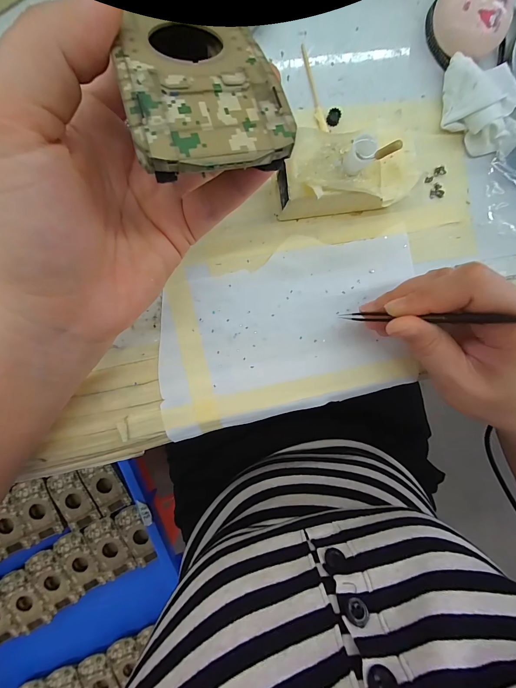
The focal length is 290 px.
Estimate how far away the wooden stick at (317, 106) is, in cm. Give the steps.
Endpoints: (301, 44), (324, 131)
Real span: about 6.0 cm
Span in pixels = sqrt((324 - 301)^2 + (131 - 44)^2) = 90 px
Distance = focal length * real span / span in pixels = 290 * 6.0 / 90 = 19.3 cm
